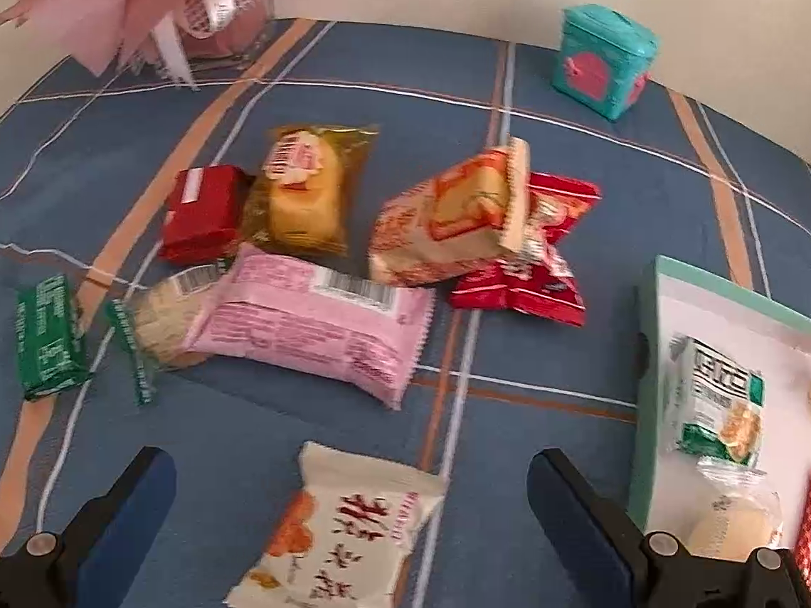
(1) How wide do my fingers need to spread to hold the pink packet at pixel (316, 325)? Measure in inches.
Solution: about 1.9 inches
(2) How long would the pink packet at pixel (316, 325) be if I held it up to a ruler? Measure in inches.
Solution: about 3.9 inches
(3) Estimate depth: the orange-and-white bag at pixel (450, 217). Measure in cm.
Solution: about 17.8 centimetres
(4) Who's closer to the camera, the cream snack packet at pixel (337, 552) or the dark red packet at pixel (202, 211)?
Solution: the cream snack packet
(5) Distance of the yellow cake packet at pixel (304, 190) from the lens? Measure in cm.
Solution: about 22.1 centimetres
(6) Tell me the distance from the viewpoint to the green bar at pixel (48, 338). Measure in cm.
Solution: about 20.3 centimetres
